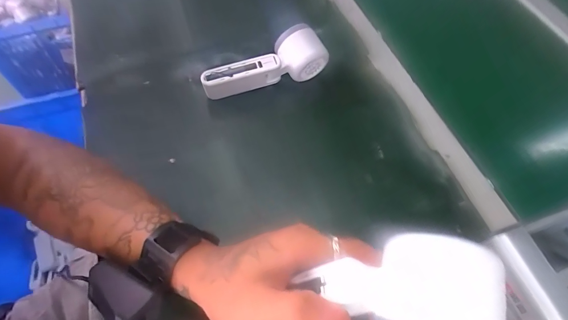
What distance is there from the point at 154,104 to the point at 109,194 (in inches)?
6.39

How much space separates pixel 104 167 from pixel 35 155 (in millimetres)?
58

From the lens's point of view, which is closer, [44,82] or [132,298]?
[132,298]

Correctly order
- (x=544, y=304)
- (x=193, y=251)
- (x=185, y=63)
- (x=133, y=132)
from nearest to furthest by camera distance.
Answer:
1. (x=544, y=304)
2. (x=193, y=251)
3. (x=133, y=132)
4. (x=185, y=63)

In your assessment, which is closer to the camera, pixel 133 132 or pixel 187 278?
pixel 187 278

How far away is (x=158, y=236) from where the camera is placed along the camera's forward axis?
0.871 ft

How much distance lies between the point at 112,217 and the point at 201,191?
12.3 centimetres

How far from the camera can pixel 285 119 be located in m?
0.433

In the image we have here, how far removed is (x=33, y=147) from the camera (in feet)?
0.984

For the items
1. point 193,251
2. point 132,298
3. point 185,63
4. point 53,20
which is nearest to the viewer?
point 132,298

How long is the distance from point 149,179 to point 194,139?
6.9cm

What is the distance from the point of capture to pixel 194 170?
0.393m

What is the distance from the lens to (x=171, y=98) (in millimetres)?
421

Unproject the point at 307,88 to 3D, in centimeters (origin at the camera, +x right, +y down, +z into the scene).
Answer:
(3.2, -9.7, 44.7)

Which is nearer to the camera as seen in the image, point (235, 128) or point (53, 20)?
point (235, 128)

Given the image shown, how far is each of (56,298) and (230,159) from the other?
27.2 centimetres

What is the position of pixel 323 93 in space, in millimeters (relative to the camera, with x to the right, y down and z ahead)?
(54, -91, 447)

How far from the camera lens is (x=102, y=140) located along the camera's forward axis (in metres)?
0.391

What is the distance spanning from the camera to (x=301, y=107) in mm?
441

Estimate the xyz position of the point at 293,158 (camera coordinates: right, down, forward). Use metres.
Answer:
(0.012, -0.002, 0.423)

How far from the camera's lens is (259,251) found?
0.745ft

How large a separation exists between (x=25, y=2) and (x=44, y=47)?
0.528 feet

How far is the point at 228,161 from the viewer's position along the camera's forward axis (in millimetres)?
405
